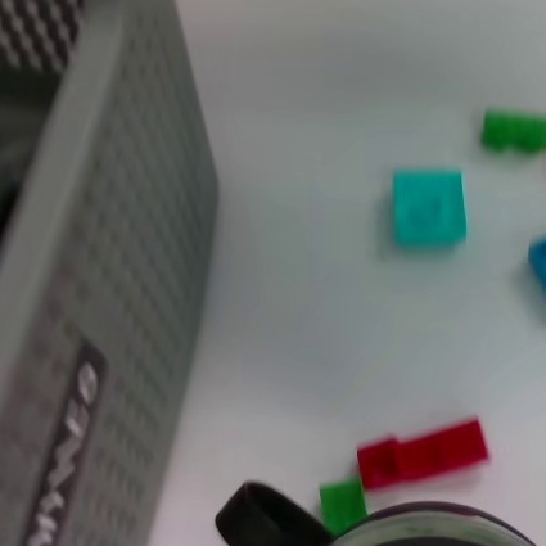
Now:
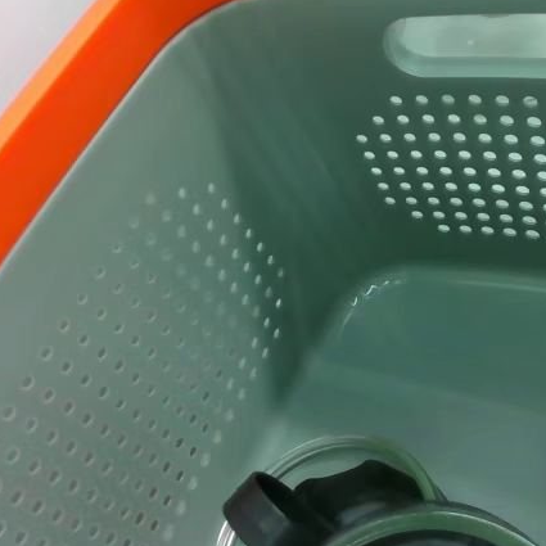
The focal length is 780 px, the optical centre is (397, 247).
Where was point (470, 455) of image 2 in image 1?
out of view
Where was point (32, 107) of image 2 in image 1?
out of view
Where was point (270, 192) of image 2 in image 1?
out of view
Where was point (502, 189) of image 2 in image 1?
out of view
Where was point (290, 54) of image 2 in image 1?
out of view
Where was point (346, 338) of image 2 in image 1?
out of view
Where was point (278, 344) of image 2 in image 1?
out of view
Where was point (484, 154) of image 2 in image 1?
out of view
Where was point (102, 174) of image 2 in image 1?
out of view
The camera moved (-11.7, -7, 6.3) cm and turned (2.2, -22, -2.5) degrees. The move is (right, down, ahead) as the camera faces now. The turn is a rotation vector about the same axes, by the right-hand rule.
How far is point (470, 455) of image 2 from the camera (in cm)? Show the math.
Match in image 1: out of view, so can't triangulate
Depth by eye ≈ 32.9 cm
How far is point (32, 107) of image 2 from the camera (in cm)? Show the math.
Match in image 1: out of view, so can't triangulate
Depth by eye ≈ 22.5 cm
